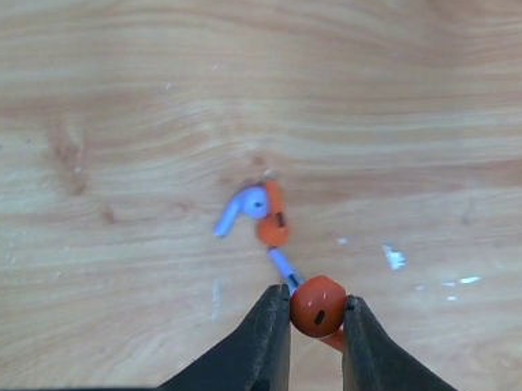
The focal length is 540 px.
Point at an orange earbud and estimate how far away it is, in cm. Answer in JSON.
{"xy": [272, 228], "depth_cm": 25.9}
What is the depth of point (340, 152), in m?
0.27
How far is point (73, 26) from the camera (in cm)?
25.2
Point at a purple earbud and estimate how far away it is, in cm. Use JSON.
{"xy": [250, 201], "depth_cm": 25.4}
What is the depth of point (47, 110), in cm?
25.5
